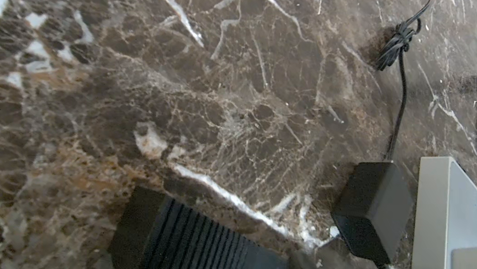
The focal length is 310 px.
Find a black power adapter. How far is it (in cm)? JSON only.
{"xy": [372, 208], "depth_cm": 18.2}
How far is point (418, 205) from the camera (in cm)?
26.1
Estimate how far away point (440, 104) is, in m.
0.33
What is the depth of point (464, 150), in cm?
34.5
